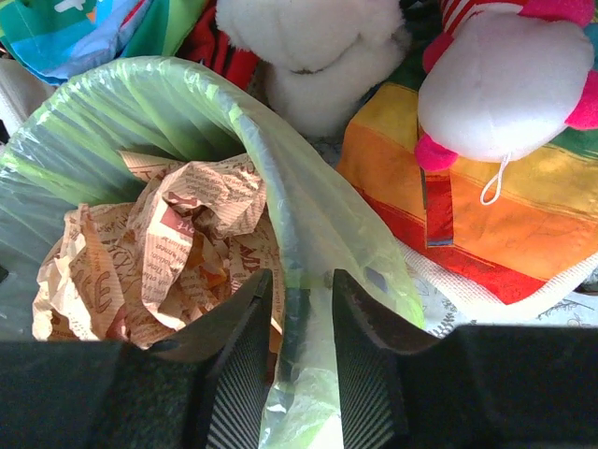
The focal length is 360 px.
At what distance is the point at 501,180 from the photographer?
0.958 feet

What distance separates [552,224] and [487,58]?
13.8 centimetres

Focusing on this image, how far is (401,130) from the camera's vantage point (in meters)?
0.350

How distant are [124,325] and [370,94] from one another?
12.65 inches

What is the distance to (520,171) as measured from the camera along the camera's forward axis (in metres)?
0.308

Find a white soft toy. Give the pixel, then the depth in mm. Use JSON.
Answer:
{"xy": [318, 48], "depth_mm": 288}

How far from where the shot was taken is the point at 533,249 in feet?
0.935

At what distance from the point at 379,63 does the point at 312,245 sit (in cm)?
27.4

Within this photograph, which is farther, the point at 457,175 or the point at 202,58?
the point at 202,58

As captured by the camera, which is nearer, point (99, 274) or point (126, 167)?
point (99, 274)

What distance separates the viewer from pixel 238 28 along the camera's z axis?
11.87 inches

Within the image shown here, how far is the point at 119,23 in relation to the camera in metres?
0.349

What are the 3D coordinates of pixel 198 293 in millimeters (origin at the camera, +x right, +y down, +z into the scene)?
(-58, 36, 206)

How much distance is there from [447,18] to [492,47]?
0.226ft

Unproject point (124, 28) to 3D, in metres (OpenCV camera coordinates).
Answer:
(-0.171, -0.195, 0.348)

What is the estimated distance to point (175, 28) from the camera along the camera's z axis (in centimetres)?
36.8

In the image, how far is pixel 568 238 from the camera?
0.278m

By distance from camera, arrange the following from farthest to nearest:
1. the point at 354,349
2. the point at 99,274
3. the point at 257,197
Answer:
the point at 257,197
the point at 99,274
the point at 354,349
